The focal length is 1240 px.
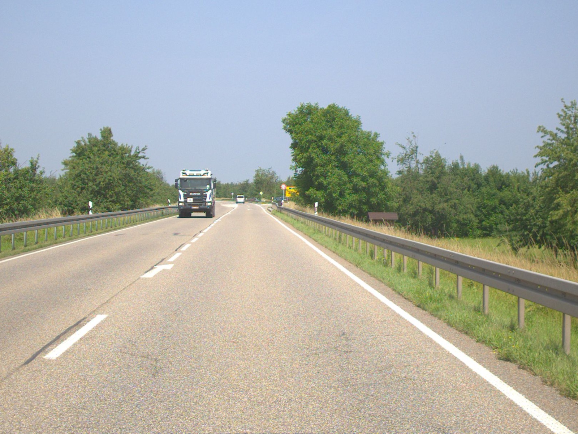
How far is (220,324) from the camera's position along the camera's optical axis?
1454 cm

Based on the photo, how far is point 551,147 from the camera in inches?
2775

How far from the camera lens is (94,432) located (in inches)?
313

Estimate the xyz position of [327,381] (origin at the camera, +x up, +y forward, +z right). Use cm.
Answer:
(-135, 1023, 32)

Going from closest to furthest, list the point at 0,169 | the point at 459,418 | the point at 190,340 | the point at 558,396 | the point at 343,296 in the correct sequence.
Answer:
the point at 459,418 < the point at 558,396 < the point at 190,340 < the point at 343,296 < the point at 0,169

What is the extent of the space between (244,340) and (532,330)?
127 inches

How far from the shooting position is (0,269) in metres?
25.1

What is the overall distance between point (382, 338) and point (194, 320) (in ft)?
9.05

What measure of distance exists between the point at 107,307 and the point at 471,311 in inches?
188

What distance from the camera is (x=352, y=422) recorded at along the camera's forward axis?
834 centimetres

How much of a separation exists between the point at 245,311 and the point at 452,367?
5567 millimetres

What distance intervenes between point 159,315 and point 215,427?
24.4ft

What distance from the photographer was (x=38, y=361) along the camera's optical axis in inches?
440

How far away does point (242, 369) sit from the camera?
428 inches

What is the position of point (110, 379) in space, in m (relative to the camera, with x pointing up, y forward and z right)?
(-1.33, 10.17, -1.47)

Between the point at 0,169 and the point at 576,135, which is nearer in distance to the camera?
the point at 0,169

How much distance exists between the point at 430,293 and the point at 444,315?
223cm

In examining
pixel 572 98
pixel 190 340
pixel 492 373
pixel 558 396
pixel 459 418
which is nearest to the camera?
pixel 459 418

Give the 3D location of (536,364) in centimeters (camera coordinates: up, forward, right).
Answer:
(-129, 1102, 219)

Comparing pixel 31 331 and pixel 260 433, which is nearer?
pixel 260 433

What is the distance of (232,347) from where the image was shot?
1231cm

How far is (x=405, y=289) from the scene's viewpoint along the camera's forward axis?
20107 mm
